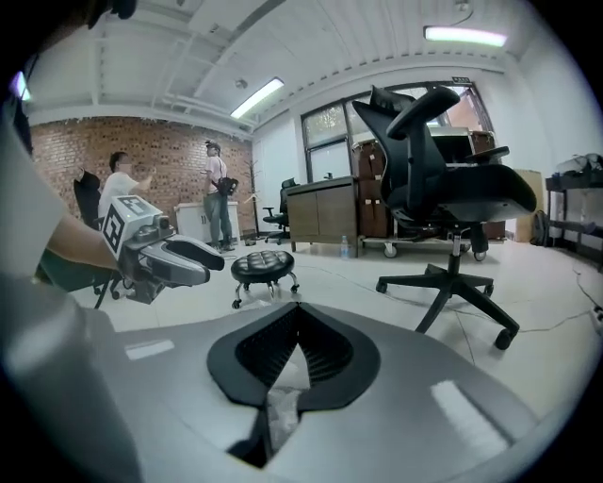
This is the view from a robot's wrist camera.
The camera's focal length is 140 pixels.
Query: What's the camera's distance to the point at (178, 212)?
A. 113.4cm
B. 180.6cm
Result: B
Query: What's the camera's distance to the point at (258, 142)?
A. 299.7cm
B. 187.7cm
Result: A
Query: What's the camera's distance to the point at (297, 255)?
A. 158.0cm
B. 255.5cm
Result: A
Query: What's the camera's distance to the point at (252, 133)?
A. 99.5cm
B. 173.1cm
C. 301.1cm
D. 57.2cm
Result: C
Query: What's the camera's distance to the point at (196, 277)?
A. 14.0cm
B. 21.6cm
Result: A
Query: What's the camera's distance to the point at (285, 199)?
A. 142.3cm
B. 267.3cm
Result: B
